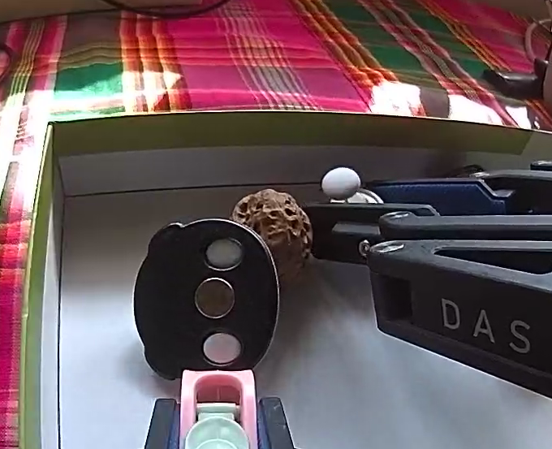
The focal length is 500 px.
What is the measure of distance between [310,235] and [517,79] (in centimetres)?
26.5

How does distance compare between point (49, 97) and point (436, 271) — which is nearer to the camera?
point (436, 271)

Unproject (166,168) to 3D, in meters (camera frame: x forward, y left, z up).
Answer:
(0.178, 0.039, 0.021)

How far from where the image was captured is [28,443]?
3.34 inches

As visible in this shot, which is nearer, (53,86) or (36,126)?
(36,126)

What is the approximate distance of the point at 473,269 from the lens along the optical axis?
7.9cm

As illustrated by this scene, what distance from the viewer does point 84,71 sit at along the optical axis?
9.55 inches

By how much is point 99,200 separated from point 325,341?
9.5cm

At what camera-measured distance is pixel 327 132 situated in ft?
0.604

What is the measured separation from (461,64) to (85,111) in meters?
0.265

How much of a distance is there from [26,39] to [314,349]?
0.255 m

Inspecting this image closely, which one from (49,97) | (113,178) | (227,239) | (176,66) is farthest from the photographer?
(176,66)

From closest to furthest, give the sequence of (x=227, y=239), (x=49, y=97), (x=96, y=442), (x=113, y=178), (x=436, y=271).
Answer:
(x=436, y=271)
(x=96, y=442)
(x=227, y=239)
(x=113, y=178)
(x=49, y=97)

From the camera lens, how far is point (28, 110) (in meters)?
0.213

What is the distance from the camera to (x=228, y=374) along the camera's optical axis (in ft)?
0.379

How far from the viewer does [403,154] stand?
0.657 feet

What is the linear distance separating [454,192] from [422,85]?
164 millimetres

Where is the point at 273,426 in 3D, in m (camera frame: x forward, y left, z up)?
(0.101, 0.000, -0.043)

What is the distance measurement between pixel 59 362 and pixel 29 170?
0.092m

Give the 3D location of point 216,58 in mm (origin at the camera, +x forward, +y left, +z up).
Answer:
(271, 32, 94)

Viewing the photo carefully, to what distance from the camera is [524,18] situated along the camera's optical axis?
1.646 feet

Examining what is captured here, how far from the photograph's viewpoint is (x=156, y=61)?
0.843 feet

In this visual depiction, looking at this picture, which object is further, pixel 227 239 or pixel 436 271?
pixel 227 239
